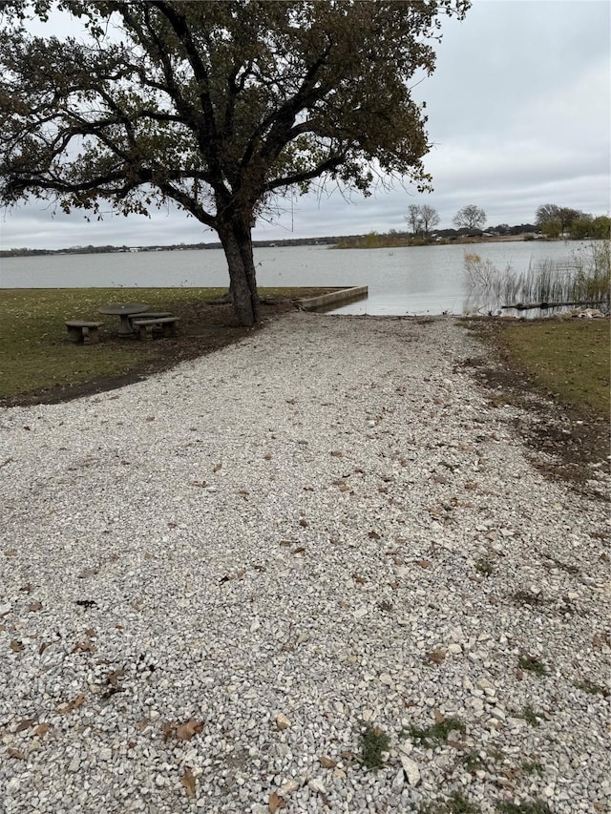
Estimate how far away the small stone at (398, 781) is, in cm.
225.6
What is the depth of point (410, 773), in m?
2.297
